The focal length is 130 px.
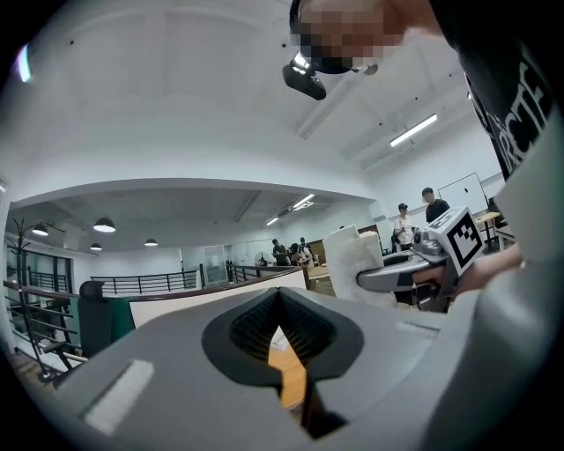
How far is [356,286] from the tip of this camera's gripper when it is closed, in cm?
13.0

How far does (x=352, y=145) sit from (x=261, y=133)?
261.0cm

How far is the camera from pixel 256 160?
1746 mm

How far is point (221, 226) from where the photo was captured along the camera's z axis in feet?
19.885

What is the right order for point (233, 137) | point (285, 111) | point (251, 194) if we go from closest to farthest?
1. point (233, 137)
2. point (285, 111)
3. point (251, 194)

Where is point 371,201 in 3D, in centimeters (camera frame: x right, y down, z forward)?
(282.0, -73.7, 367.5)

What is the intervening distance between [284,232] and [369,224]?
353.8cm

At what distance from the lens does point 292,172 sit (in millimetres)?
2041

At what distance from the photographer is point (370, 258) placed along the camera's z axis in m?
0.168

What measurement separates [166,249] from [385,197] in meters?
9.320

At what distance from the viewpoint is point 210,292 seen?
1048mm

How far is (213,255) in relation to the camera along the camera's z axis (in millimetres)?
6679

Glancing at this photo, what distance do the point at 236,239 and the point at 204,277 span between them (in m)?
2.767

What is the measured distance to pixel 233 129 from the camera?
170.4cm

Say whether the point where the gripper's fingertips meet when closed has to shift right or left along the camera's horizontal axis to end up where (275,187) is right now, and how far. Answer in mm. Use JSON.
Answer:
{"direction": "left", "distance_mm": 96}

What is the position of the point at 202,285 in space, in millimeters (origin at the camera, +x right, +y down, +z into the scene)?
(-3543, 2744, 5134)

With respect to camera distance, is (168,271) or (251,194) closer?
(251,194)

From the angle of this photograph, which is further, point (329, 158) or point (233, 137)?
point (329, 158)

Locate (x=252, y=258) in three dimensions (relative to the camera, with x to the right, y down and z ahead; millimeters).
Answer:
(-1369, 1603, 6092)

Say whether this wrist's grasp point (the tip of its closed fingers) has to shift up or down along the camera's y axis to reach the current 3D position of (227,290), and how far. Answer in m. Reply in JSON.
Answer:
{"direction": "down", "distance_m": 0.563}

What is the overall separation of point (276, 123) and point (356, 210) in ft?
13.150

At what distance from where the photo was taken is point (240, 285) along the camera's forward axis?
1186 millimetres

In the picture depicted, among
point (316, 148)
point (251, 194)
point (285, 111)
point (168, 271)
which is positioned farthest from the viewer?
point (168, 271)

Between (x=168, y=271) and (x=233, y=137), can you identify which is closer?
(x=233, y=137)

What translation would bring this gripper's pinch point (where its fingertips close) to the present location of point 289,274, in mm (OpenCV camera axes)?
(83, 515, 1350)

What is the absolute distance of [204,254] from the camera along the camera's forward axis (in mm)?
6449

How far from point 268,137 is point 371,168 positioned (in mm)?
3742
